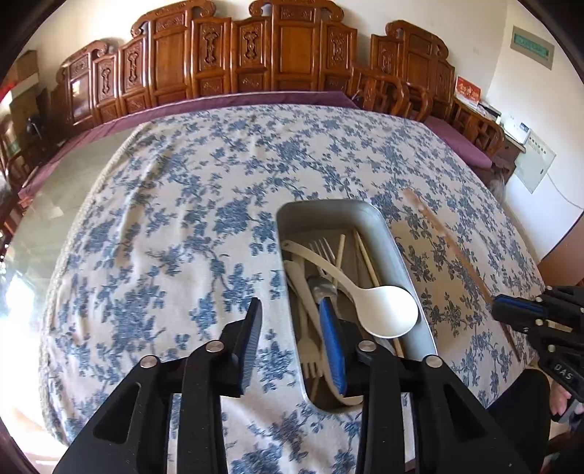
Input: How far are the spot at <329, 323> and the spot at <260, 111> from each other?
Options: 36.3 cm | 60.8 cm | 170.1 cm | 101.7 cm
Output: 60.8 cm
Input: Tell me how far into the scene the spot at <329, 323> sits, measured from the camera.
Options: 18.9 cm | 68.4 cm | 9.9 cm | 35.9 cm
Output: 9.9 cm
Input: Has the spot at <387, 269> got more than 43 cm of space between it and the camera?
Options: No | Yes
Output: No
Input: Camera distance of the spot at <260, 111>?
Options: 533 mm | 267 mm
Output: 533 mm
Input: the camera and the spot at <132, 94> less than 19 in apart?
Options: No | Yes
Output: No
